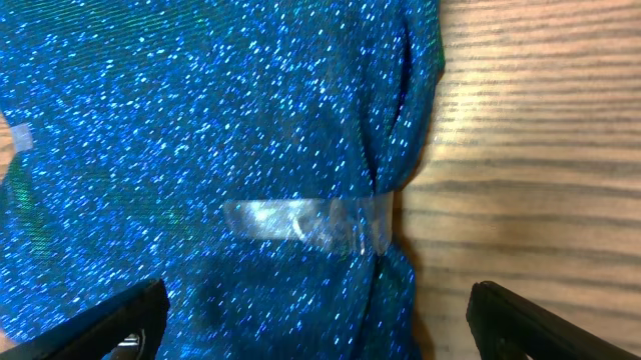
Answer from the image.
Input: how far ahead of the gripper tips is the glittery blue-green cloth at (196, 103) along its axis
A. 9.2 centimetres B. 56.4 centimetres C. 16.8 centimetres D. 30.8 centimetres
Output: A.
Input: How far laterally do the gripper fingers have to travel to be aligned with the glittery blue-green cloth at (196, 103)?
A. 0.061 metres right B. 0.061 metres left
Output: B.
